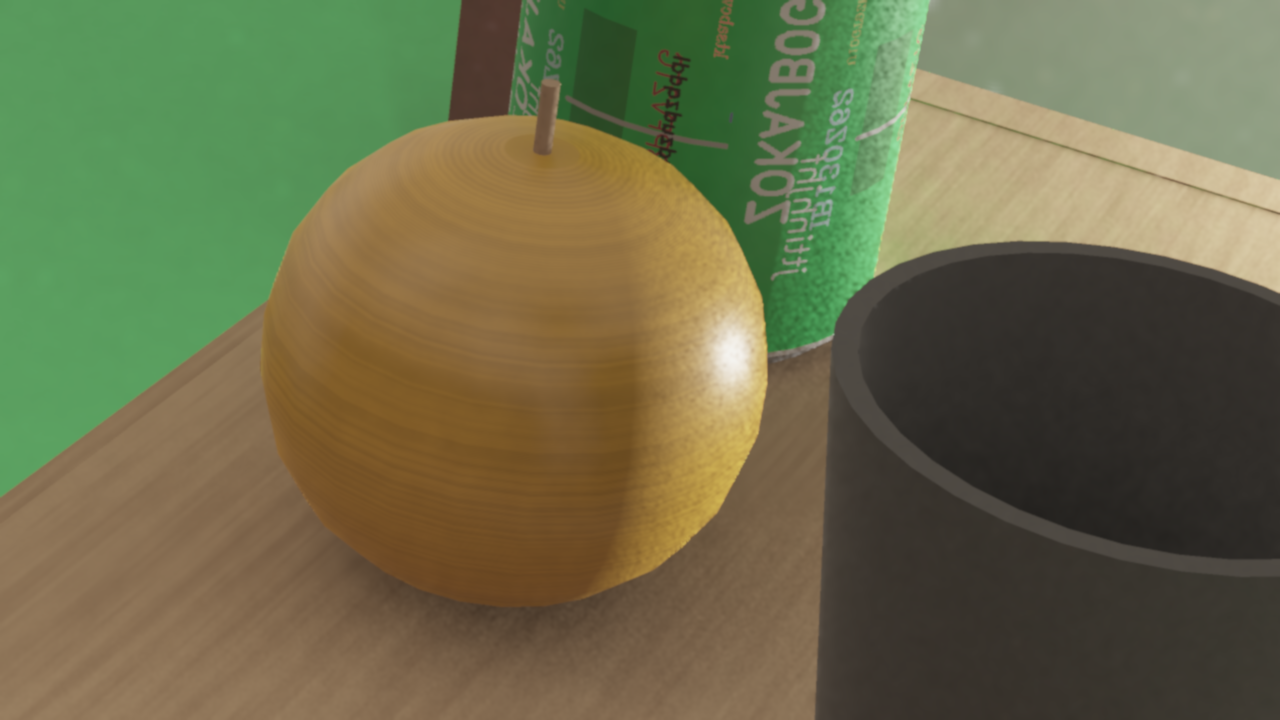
Depth order question: does the spot at pixel 1023,644 come after the spot at pixel 1056,405 going away from the camera? (yes/no)
Answer: No
Depth order question: does the spot at pixel 941,668 come after the spot at pixel 433,609 going away from the camera? (yes/no)
Answer: No
Depth order question: does the spot at pixel 91,135 come after the spot at pixel 746,477 going away from the camera? (yes/no)
Answer: Yes
Is the gap between the camera and the spot at pixel 125,315 smaller than 240 inches? (yes/no)
Answer: Yes
Any idea how far the spot at pixel 91,135 is from the spot at pixel 746,477 (inches)?
Answer: 116.5 inches
